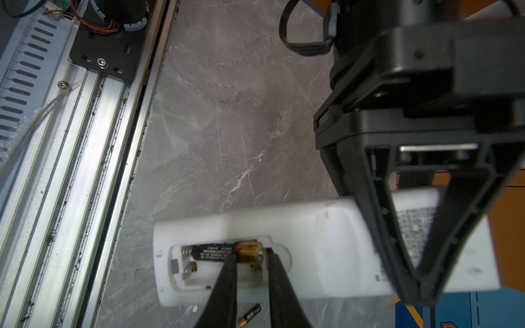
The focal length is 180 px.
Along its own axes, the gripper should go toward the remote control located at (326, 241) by 38 mm to the right and 8 mm up.
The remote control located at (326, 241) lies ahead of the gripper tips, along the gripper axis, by 6 mm.
